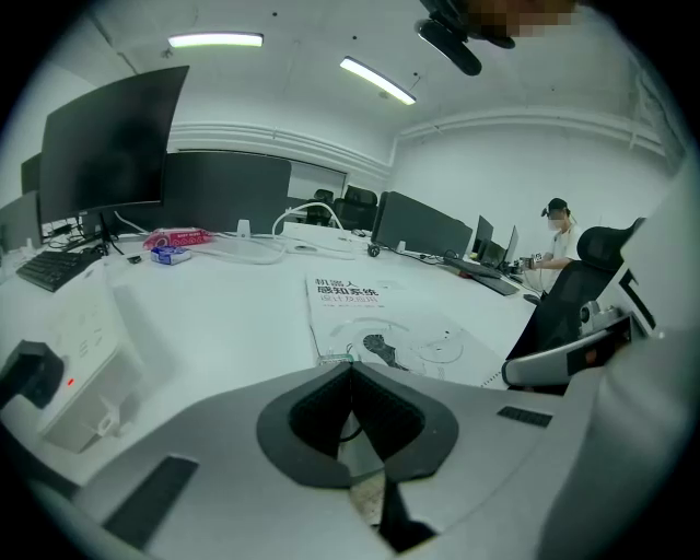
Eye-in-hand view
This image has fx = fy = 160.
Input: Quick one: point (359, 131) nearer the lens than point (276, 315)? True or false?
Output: False
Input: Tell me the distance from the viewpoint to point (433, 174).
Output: From the viewpoint of this photo, point (433, 174) is 2.47 metres away.
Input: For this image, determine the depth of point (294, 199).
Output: The photo places point (294, 199) at a depth of 2.91 metres.
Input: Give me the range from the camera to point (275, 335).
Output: The depth of point (275, 335) is 0.15 metres.
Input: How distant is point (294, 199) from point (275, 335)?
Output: distance from point (275, 335) to point (294, 199) is roughly 3.37 metres
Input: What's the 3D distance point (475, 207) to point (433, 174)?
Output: Point (475, 207) and point (433, 174) sit about 1.03 metres from each other.
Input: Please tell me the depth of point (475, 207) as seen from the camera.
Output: From the lens, point (475, 207) is about 1.97 metres away.
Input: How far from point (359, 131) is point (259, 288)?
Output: The distance from point (259, 288) to point (359, 131) is 3.79 metres.
